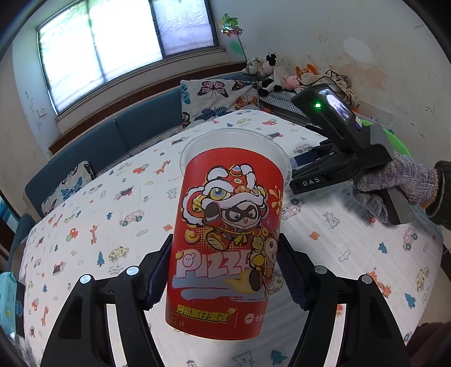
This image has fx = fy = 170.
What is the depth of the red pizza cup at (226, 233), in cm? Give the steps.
True size ≈ 5.7 cm
Opposite edges: (174, 228), (278, 239)
Size in pixels = √((278 − 174)² + (239 − 228)²) = 105 px
Depth = focal length × true size / size in pixels = 170 × 5.7 / 105 = 9.2 cm
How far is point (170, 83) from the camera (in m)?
1.206
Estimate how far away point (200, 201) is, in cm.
8.7
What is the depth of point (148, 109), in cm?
101.6
